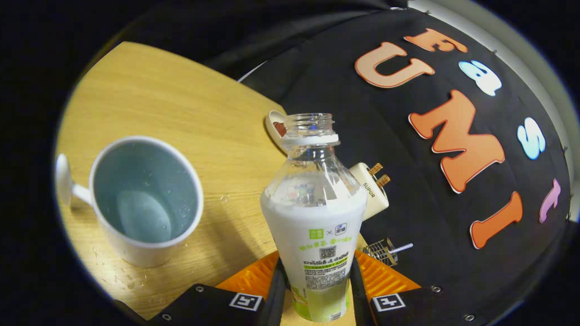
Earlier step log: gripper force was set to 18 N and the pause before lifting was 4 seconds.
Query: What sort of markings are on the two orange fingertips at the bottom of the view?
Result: Each has a small black-and-white square marker next to it.
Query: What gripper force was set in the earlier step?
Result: 18 N
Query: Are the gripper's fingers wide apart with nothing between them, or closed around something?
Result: Closed around a bottle
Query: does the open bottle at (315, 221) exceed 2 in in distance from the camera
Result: Yes.
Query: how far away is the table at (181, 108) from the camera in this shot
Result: 11.8 in.
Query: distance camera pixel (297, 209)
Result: 3.0 in.
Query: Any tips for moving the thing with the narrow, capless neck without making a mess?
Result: Keep it upright and move it gently so that nothing spills out of the open top.
